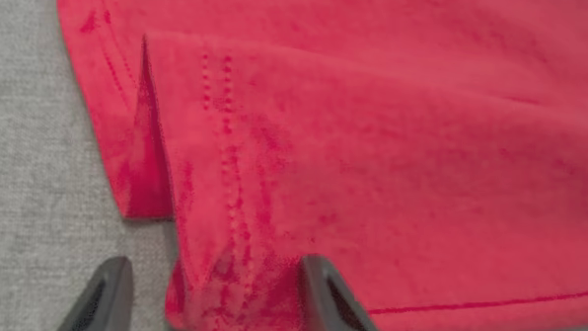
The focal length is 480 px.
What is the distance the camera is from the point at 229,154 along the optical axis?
0.10m

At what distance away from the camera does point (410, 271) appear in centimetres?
11.4

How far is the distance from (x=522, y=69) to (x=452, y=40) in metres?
0.03

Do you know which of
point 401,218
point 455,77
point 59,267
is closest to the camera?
point 59,267

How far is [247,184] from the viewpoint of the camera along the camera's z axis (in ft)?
0.33

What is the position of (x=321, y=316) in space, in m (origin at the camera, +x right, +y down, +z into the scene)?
(0.005, 0.027, 0.085)

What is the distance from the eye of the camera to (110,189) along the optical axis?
112 millimetres

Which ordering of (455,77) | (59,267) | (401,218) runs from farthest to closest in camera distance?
(455,77) > (401,218) > (59,267)

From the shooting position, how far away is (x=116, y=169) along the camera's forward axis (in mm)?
113

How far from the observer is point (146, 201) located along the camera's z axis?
10.5cm

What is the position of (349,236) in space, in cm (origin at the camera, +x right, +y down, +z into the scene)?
(1.2, 1.6, 11.0)

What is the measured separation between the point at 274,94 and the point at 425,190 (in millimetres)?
42

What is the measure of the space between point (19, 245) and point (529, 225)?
0.398ft

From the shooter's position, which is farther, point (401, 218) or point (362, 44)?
point (362, 44)

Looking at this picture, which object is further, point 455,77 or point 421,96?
point 455,77

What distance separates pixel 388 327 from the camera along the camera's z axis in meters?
0.11

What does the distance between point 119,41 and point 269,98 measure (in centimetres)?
6.6

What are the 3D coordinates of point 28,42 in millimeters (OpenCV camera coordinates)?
(-80, -37, 142)

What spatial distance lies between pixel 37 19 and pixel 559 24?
0.605 feet

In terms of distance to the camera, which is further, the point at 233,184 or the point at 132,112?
the point at 132,112

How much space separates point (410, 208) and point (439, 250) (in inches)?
0.49

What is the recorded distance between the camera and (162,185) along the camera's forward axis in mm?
104

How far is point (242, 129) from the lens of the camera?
0.341 feet
